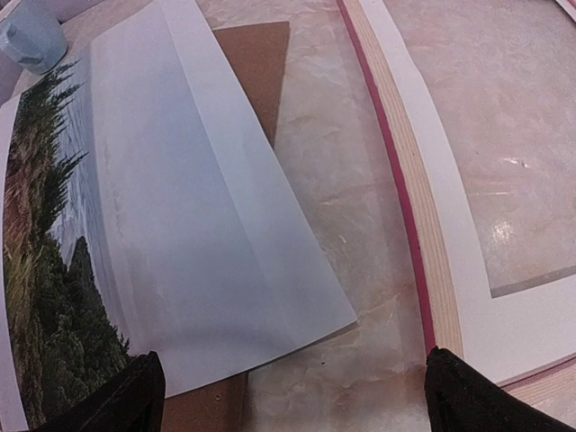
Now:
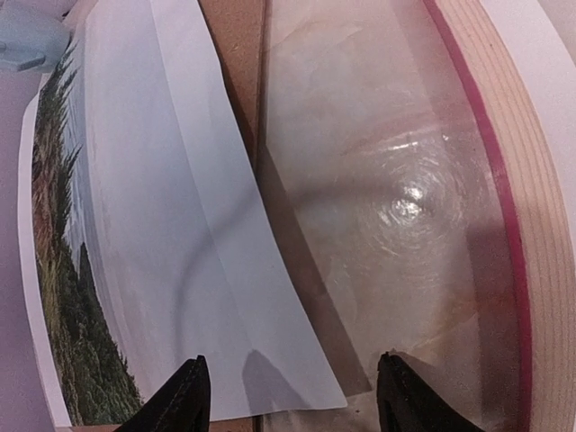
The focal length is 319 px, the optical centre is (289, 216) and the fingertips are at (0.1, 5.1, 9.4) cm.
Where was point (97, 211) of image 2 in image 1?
[107, 208]
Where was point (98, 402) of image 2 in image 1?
[73, 396]
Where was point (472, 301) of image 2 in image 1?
[393, 288]
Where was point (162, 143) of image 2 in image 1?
[194, 162]
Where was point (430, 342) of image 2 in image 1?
[369, 312]
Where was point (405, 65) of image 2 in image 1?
[361, 156]
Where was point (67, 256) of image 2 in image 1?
[52, 250]
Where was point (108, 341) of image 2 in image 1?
[103, 327]
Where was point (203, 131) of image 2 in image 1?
[238, 163]
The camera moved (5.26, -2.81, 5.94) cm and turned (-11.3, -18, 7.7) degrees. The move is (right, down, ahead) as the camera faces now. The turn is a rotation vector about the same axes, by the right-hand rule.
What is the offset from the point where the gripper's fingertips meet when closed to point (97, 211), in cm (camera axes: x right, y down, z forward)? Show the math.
Same point in image 1: (107, 208)
Lens distortion: large, but it mostly cancels out here
Without the rotation = (107, 208) rotated by (11.3, 18, -7.7) degrees = (218, 164)
Parallax in x = 218 - 97 = 121 px
Pixels from centre = 218 - 289 = -71 px
Depth = (focal length · move right - pixels from centre · move ahead) / parallax = (319 · 5.26 - (-71) · 5.94) / 121 = (1677.94 - (-421.74)) / 121 = 2099.68 / 121 = 17.4 cm
Right of the camera ≈ -11.9 cm
Down from the camera ≈ -0.3 cm
Offset = (right, down, depth) - fingertips = (-11.9, -0.3, 17.4) - (0.1, 5.1, 9.4) = (-12.0, -5.4, 8.0) cm
Between the fingers? no
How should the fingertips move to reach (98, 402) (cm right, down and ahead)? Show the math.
Same point in image 1: (73, 396)
Lens distortion: large, but it mostly cancels out here
Without the rotation = (73, 396) rotated by (11.3, 18, -7.7) degrees = (224, 319)
Parallax in x = 224 - 98 = 126 px
Pixels from centre = 224 - 289 = -65 px
Depth = (focal length · move right - pixels from centre · move ahead) / parallax = (319 · 5.26 - (-65) · 5.94) / 126 = (1677.94 - (-386.1)) / 126 = 2064.04 / 126 = 16.4 cm
Right of the camera ≈ -13.0 cm
Down from the camera ≈ 12.7 cm
Offset = (right, down, depth) - fingertips = (-13.0, 12.7, 16.4) - (0.1, 5.1, 9.4) = (-13.1, 7.6, 7.0) cm
Between the fingers? no
